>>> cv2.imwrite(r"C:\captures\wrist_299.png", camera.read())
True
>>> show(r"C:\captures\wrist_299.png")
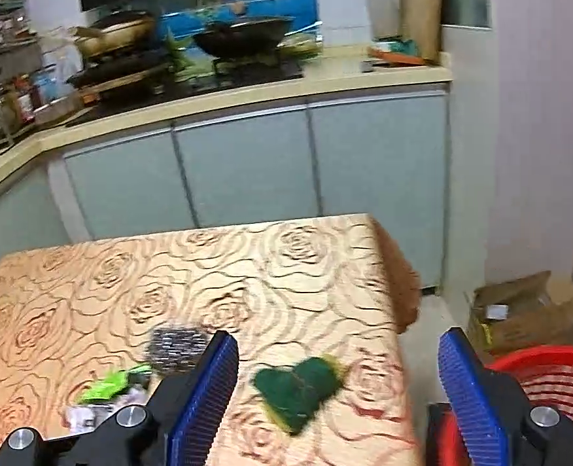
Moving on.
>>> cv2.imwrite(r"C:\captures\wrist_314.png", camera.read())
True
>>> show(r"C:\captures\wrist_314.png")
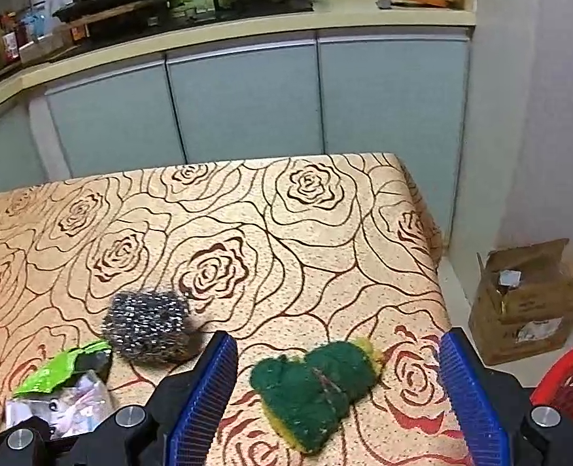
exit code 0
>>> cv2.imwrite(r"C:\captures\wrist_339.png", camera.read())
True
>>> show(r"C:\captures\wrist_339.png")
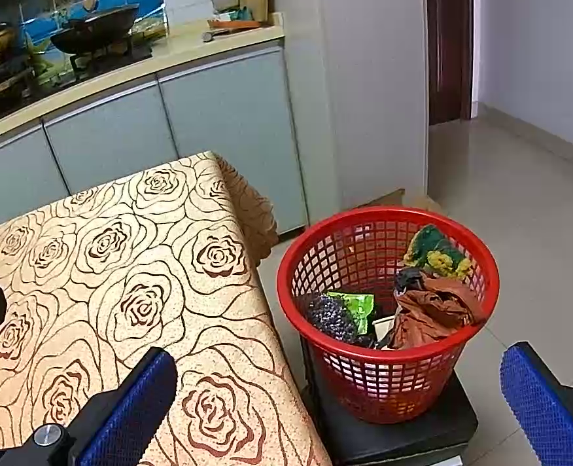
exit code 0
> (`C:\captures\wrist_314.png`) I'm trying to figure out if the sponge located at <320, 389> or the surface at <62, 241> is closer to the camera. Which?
The sponge located at <320, 389> and the surface at <62, 241> differ in depth, and the closer of them is the sponge located at <320, 389>.
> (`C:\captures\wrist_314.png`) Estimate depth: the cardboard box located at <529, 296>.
The scene depth at the cardboard box located at <529, 296> is 78.3 cm.
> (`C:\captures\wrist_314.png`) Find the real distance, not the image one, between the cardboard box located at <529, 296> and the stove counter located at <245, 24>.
The direct distance between the cardboard box located at <529, 296> and the stove counter located at <245, 24> works out to 89.6 cm.
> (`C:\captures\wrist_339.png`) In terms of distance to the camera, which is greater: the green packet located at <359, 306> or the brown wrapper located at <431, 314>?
Comparing the brown wrapper located at <431, 314> and the green packet located at <359, 306>, the more distant object is the green packet.
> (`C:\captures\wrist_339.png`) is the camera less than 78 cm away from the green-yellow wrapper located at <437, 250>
Yes
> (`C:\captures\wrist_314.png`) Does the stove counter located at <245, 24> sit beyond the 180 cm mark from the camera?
No
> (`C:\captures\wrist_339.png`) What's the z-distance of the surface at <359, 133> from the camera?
The depth of the surface at <359, 133> is 106.2 cm.
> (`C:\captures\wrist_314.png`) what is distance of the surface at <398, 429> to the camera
The photo places the surface at <398, 429> at a depth of 18.6 cm.
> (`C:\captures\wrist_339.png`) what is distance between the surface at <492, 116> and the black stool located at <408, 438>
A string stretched from the surface at <492, 116> to the black stool located at <408, 438> would measure 225.5 cm.
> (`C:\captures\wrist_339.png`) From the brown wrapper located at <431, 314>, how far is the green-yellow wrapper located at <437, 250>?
The brown wrapper located at <431, 314> and the green-yellow wrapper located at <437, 250> sit about 9.4 cm from each other.
